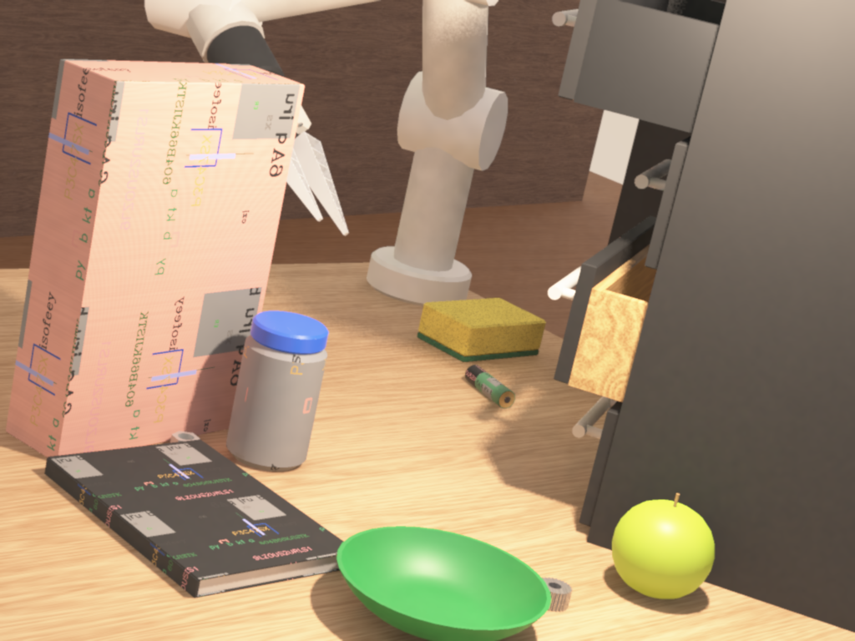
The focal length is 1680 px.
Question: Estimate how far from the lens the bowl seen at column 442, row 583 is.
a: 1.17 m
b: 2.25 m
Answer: a

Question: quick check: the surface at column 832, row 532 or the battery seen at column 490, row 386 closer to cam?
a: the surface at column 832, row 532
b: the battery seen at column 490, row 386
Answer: a

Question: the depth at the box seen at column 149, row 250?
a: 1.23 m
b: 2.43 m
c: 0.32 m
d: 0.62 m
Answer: a

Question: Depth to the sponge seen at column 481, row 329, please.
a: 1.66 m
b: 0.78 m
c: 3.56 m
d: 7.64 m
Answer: a

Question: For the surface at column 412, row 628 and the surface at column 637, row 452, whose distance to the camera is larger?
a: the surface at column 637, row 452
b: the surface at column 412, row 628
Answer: a

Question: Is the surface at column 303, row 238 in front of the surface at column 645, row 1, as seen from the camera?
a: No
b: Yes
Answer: a

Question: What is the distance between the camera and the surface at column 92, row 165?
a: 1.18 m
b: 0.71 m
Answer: a

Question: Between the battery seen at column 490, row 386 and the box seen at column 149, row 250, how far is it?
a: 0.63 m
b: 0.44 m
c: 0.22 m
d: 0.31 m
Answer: b

